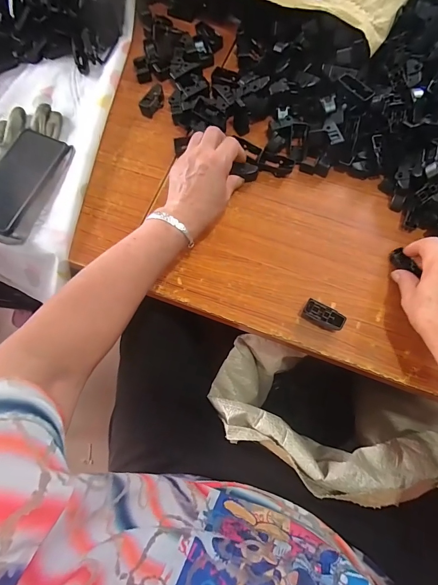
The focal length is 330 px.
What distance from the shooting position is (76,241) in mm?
457

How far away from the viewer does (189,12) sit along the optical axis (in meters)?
0.576

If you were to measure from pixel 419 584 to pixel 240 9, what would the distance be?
88.2cm

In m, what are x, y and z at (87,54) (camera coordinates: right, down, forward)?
(-0.214, -0.388, 0.561)

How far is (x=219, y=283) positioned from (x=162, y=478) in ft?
0.755

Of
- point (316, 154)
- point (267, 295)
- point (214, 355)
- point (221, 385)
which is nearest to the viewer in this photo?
point (267, 295)

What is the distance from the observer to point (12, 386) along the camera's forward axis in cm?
25.8

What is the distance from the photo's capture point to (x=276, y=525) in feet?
1.167

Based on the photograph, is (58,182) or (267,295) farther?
(58,182)

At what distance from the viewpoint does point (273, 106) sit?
19.29 inches

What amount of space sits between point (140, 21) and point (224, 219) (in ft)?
1.325

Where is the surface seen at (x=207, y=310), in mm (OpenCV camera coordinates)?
(-13, 23, 420)

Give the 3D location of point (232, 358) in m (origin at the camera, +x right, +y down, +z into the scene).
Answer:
(0.022, 0.107, 0.524)

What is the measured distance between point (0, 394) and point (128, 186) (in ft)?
1.082

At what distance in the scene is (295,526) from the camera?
354 millimetres

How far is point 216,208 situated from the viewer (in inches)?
16.03

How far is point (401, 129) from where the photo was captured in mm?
426

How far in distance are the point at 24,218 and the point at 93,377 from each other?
0.617 meters

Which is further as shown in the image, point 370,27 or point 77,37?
point 77,37

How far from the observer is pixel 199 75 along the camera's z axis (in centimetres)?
52.7

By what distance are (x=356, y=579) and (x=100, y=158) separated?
1.926 ft

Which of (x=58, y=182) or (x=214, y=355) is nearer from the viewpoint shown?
(x=58, y=182)

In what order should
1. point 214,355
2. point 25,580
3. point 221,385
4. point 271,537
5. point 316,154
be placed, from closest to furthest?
point 25,580 → point 271,537 → point 316,154 → point 221,385 → point 214,355
